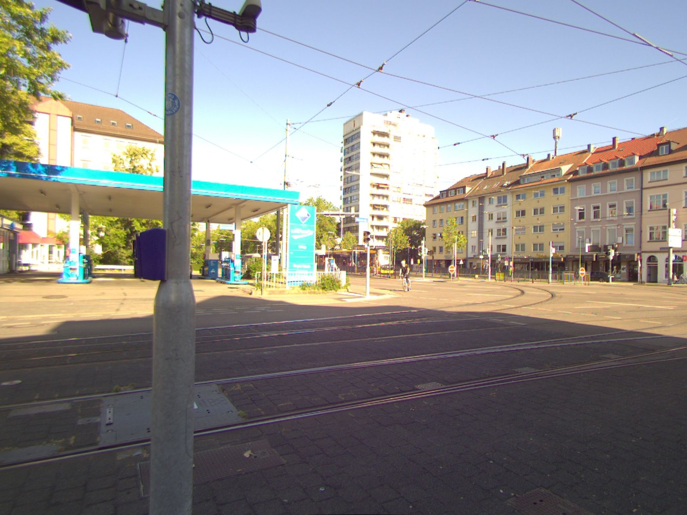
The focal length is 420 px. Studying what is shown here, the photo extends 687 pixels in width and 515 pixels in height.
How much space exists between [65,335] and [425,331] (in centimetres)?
644

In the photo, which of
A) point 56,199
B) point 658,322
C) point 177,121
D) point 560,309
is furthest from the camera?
point 56,199

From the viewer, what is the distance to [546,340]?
7.50m

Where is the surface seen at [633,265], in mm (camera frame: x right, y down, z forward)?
(38386, 1063, 54567)

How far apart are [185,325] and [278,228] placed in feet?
84.3

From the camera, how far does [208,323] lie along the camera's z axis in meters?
9.06

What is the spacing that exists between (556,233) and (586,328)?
6172 cm

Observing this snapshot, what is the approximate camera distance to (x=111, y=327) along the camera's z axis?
866 centimetres

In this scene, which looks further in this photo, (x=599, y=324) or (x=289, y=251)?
(x=289, y=251)

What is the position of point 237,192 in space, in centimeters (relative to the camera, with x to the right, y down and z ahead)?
(-564, -330, 2275)

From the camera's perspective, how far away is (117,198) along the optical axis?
25.7m

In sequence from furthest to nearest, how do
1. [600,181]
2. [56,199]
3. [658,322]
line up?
[600,181] > [56,199] > [658,322]

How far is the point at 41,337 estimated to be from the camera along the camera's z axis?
733 centimetres

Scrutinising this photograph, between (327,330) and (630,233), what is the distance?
6015 cm

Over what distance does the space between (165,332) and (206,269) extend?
2498 cm

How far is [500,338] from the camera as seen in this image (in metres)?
7.57

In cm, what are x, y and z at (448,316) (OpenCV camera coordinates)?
(268, 144, 1068)

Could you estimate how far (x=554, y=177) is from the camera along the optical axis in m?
63.4

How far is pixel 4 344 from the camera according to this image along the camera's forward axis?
265 inches

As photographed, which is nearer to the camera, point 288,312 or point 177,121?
point 177,121

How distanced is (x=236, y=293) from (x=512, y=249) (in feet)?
208

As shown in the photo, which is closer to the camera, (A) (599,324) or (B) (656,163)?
(A) (599,324)

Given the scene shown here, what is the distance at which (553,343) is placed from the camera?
23.5ft
